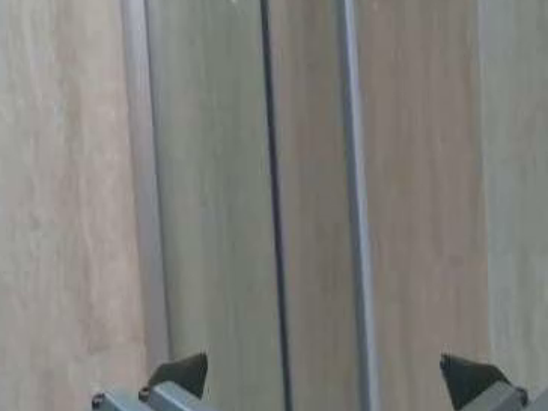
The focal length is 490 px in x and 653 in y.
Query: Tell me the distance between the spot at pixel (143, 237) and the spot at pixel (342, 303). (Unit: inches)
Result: Best guess: 16.5 inches.
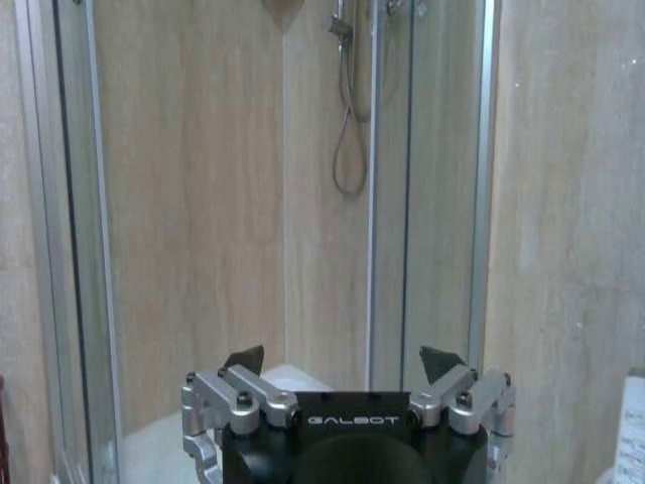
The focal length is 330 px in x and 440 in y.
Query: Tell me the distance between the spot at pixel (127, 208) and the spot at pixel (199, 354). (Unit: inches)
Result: Best guess: 18.6 inches.
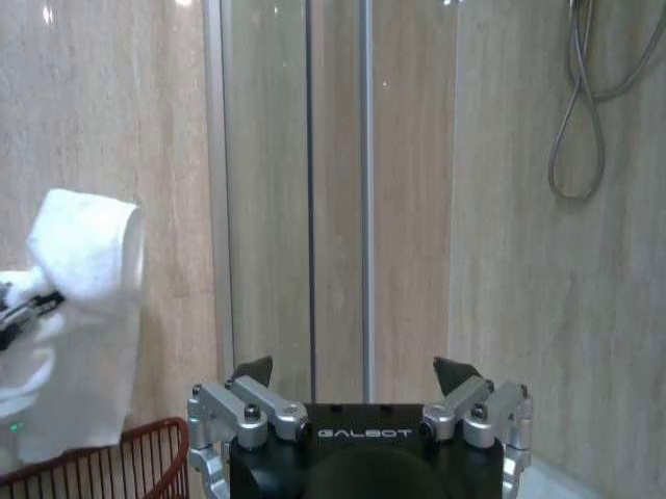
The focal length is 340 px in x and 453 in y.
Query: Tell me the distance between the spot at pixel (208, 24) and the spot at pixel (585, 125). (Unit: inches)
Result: Best guess: 37.7 inches.
